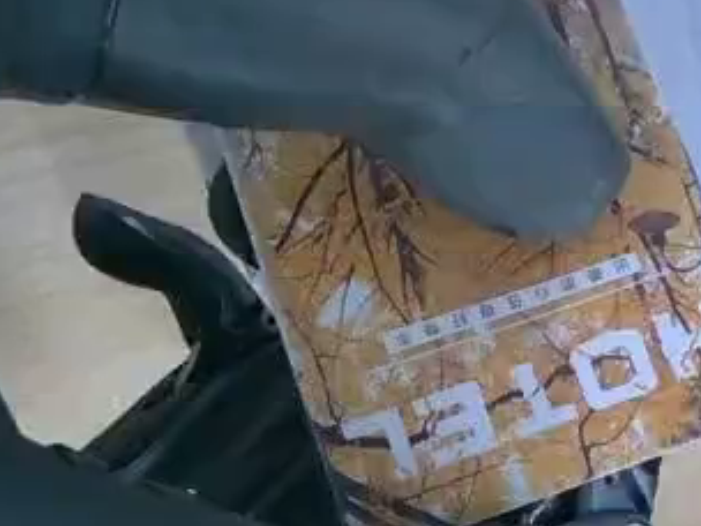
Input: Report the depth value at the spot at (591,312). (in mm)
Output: That's 122mm.
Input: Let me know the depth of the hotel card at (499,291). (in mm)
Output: It's about 123mm away.
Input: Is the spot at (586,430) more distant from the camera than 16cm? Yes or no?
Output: No
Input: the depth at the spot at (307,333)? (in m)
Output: It's 0.125m away.
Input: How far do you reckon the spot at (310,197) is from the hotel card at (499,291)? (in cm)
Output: I get 2.6cm.
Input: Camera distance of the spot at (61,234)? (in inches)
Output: Close to 9.3in.
